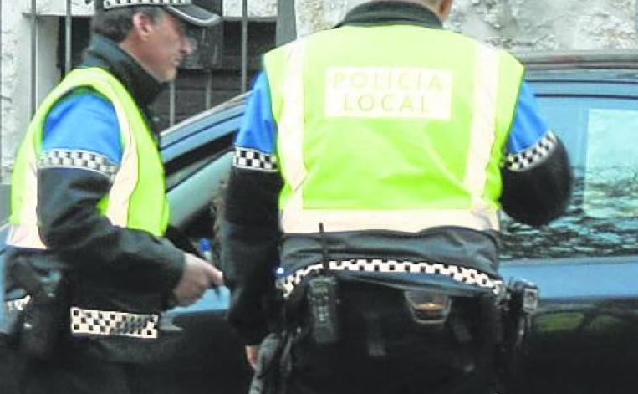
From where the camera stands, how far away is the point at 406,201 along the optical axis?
298 inches

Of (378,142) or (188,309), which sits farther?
(188,309)

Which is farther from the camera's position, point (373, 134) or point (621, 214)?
point (621, 214)

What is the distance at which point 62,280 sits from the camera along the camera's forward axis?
8415 millimetres

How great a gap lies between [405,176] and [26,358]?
4.37ft

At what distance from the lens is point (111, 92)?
852cm

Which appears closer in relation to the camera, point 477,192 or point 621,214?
point 477,192

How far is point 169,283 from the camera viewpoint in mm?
8372

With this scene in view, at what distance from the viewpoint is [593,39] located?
17469 millimetres

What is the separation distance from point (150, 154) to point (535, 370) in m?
1.22

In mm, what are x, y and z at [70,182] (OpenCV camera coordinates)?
(-517, -30, 8248)

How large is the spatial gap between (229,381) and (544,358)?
2.65 feet

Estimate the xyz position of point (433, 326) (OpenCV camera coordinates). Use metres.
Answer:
(0.22, 0.24, 7.49)

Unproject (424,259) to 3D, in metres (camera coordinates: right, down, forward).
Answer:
(0.20, 0.12, 7.53)

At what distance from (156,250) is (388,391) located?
3.07 feet

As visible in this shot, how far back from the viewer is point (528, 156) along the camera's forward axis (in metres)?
7.86

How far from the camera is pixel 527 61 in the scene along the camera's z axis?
1000cm

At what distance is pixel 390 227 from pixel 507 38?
9.95 m

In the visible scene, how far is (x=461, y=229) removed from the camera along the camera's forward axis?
761 cm

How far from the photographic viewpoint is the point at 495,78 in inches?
305

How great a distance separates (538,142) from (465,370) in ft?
1.85
